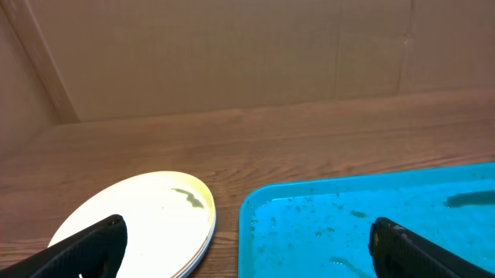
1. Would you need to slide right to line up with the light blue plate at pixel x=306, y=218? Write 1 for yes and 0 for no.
1
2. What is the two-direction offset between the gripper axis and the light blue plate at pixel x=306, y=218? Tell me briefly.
Go 7.0 centimetres to the right and 14.6 centimetres down.
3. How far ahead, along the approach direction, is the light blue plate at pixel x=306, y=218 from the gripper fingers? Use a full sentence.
Projected onto the approach axis, the distance from the fingertips to the light blue plate at pixel x=306, y=218 comes to 15.8 centimetres.
